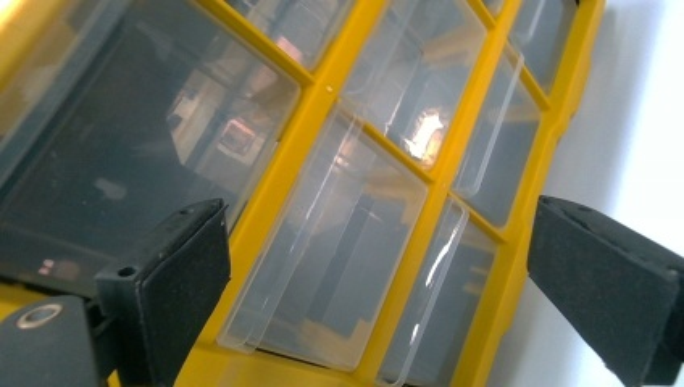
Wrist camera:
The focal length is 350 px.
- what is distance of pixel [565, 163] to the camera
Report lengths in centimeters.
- 28.3 centimeters
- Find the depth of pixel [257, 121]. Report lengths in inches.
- 6.0 inches
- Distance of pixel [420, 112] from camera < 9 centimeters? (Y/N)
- N
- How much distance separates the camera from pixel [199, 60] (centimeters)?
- 13.9 centimeters
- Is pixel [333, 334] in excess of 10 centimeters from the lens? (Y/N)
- Y
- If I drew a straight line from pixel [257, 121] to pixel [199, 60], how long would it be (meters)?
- 0.033 meters
